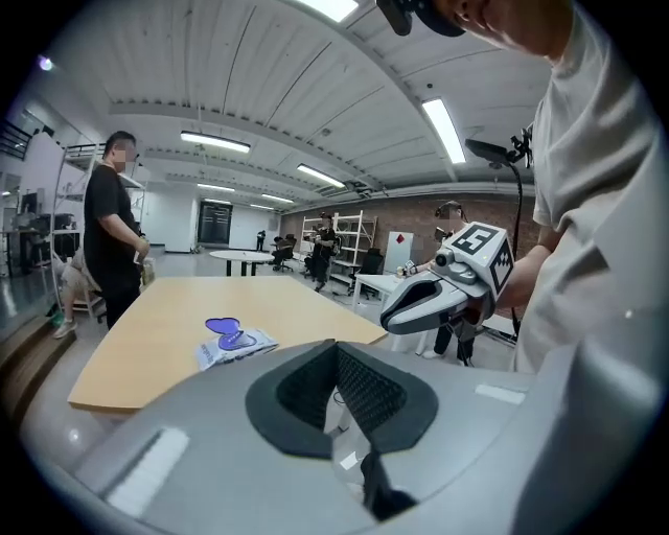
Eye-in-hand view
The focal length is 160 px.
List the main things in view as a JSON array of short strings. ["wooden-topped table", "white and purple packet", "gripper with black textured fingers", "handheld gripper with black-and-white markers", "people", "round white table", "shelves", "ceiling lights", "brick wall"]
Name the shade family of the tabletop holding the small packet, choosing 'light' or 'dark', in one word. Light
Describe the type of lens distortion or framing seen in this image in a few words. Wide fisheye view with dark corners
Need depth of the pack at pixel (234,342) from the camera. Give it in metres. About 0.37 meters.
